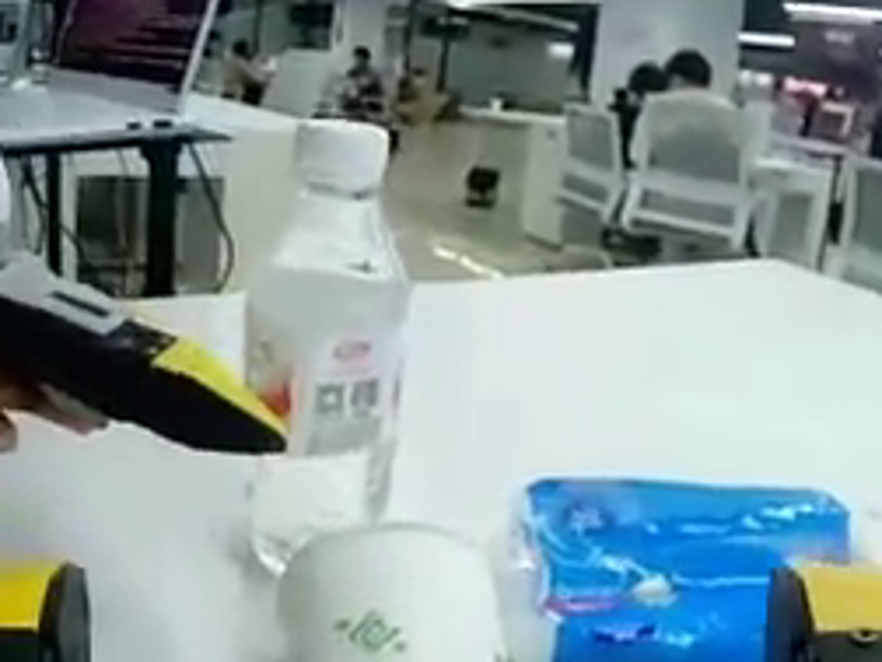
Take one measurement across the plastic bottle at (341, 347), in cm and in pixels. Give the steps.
True size ≈ 5.3 cm
Edges: (245, 340), (399, 352)
Size in pixels = √((399 - 245)² + (352 - 340)²) = 154 px
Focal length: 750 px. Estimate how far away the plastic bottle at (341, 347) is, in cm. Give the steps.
Distance from the camera = focal length × true size / size in pixels = 750 × 5.3 / 154 = 25.8 cm
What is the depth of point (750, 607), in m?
0.204
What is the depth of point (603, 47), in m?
4.976
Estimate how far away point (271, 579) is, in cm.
27.4
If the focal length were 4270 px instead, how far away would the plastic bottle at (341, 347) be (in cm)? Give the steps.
Distance from the camera = focal length × true size / size in pixels = 4270 × 5.3 / 154 = 147.0 cm
